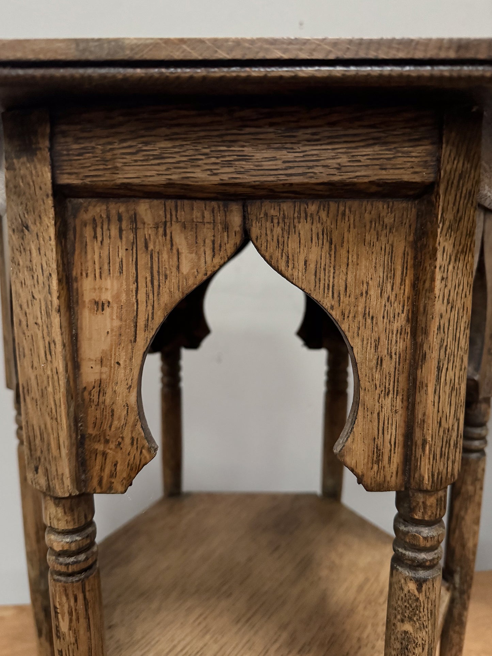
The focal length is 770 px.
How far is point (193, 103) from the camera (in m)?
0.379
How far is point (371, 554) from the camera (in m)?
0.640
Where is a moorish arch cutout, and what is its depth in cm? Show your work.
Pixel: (300, 252)
Edge pixels: (74, 297), (426, 329)
Apparent span = √((426 - 74)² + (329 - 297)²) = 353 px
Physical span ≈ 18.5 cm
Distance = focal length · physical span / apparent span = 770 · 18.5 / 353 = 40.4 cm
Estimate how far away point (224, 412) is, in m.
0.903
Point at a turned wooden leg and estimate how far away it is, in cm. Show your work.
Pixel: (334, 416)
Edge pixels: (331, 496), (339, 339)
Apparent span = √((339 - 331)² + (496 - 339)²) = 157 px
Physical span ≈ 15.6 cm
Distance = focal length · physical span / apparent span = 770 · 15.6 / 157 = 76.5 cm
